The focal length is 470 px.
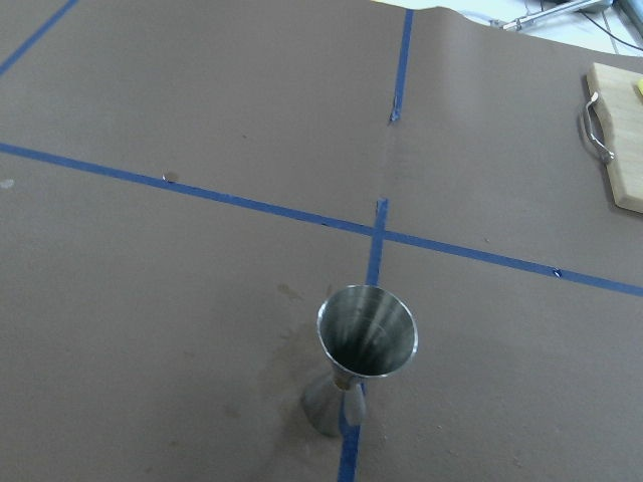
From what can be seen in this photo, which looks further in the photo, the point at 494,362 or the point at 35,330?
the point at 494,362

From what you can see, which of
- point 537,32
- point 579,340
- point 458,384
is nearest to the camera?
point 458,384

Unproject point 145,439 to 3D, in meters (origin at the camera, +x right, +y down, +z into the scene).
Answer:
(-0.109, 0.121, 0.288)

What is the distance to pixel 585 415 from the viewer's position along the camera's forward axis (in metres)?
0.331

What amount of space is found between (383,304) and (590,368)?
0.717 ft

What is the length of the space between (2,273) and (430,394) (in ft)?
1.057

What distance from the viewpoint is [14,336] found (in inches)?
12.42

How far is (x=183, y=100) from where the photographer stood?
47.9 cm

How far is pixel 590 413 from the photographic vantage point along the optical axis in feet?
1.089

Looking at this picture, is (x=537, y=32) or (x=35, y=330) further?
(x=537, y=32)

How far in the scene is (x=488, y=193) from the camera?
45.2 cm

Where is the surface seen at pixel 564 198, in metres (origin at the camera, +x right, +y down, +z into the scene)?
(0.239, -0.045, 0.461)

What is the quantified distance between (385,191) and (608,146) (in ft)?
0.861

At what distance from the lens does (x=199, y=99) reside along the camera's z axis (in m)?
0.483

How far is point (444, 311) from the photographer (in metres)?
0.368

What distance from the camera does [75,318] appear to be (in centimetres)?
32.9

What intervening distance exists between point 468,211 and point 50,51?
1.537 ft

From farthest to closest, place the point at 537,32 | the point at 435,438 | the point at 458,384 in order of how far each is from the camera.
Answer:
the point at 537,32 > the point at 458,384 > the point at 435,438

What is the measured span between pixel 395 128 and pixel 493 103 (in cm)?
13.5

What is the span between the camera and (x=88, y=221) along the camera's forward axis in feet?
1.242

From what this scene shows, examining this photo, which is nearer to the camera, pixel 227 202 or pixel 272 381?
pixel 272 381

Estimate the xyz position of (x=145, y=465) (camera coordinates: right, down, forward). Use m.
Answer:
(-0.106, 0.133, 0.279)

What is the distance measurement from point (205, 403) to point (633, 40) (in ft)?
3.338
